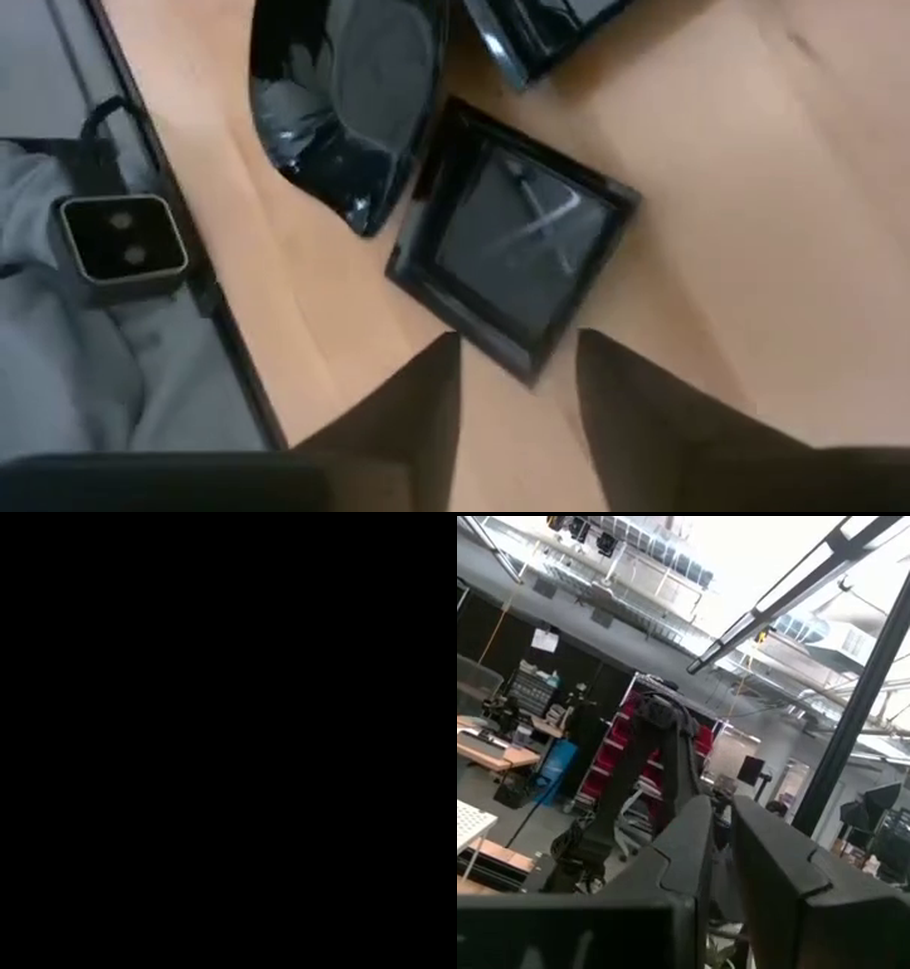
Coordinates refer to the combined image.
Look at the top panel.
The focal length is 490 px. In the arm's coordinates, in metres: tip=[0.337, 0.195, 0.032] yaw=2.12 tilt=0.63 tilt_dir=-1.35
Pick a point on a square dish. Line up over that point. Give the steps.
Square dish: at (511, 257)
Where the gripper would land: (577, 320)
Error right in the picture ≈ -0.021 m
Error up in the picture ≈ 0.016 m
Picture right, in the arm's axes = (cos(yaw), sin(yaw)) = (cos(2.12), sin(2.12)) = (-0.522, 0.853)
Picture up, in the arm's axes = (-sin(yaw), cos(yaw)) = (-0.853, -0.522)
Move = error right · picture right + error up · picture up = -0.021 · (-0.522, 0.853) + 0.016 · (-0.853, -0.522) = (-0.003, -0.026) m
Goal = tip + move = (0.337, 0.195) + (-0.003, -0.026) = (0.334, 0.169) m
Length of the move = √((-0.003)² + (-0.026)²) = 0.026 m
Lined up already (within 0.02 m)? 0.026 ≥ 0.02, so no
